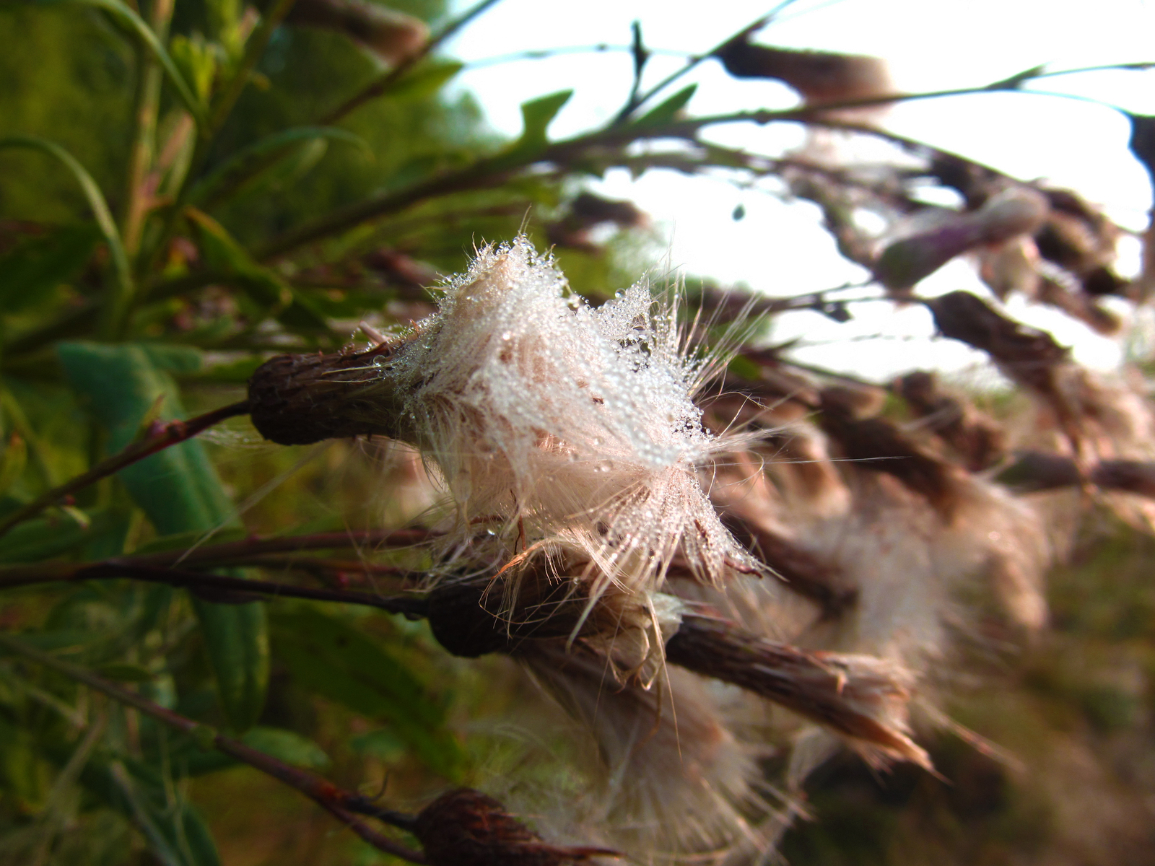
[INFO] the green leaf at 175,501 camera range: 86 mm
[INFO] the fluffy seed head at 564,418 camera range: 61 mm
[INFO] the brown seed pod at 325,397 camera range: 66 mm
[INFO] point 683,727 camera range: 85 mm
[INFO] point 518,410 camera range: 60 mm
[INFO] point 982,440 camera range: 120 mm
